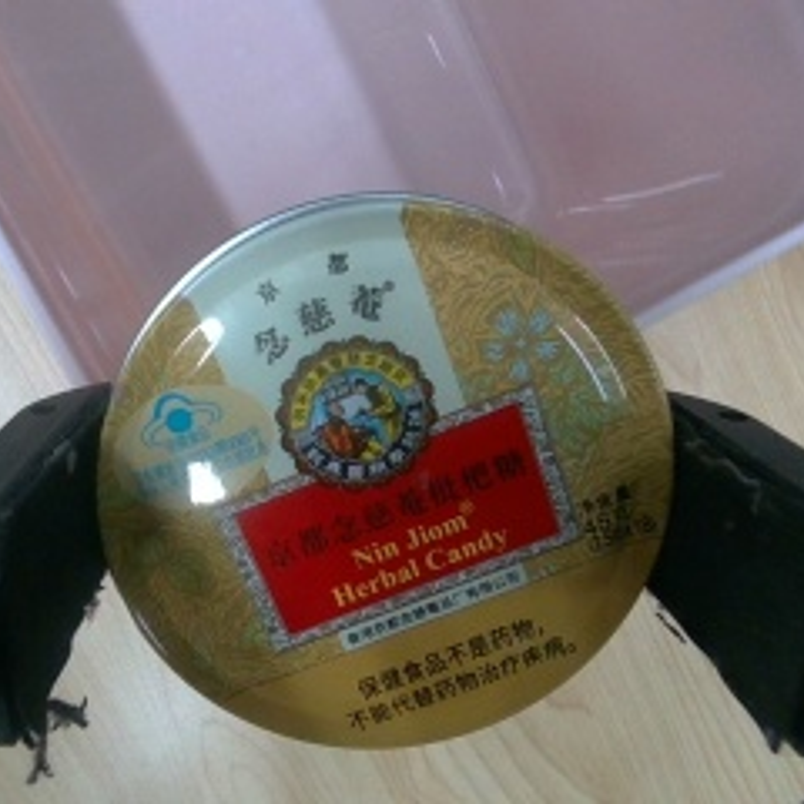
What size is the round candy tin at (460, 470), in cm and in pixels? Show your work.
Actual size ≈ 6.5 cm
Endpoints: (102, 470), (671, 470)
Size in the image = 671 - 102 = 569 px
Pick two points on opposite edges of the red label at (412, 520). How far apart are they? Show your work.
Actual size ≈ 3.3 cm
Endpoints: (267, 579), (540, 470)
Size in the image = √((540 - 267)² + (579 - 470)²) = 294 px
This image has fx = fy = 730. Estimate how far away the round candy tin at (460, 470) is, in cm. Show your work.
Distance = focal length · actual size / size in the image = 730 · 6.5 / 569 = 8.3 cm
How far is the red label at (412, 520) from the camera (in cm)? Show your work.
Distance = focal length · actual size / size in the image = 730 · 3.3 / 294 = 8.2 cm
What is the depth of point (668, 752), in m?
0.298
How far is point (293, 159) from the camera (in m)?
0.242
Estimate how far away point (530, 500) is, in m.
0.082
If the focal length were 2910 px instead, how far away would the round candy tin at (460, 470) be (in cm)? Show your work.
Distance = focal length · actual size / size in the image = 2910 · 6.5 / 569 = 33.2 cm
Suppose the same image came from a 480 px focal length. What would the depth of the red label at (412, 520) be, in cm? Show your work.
Distance = focal length · actual size / size in the image = 480 · 3.3 / 294 = 5.4 cm
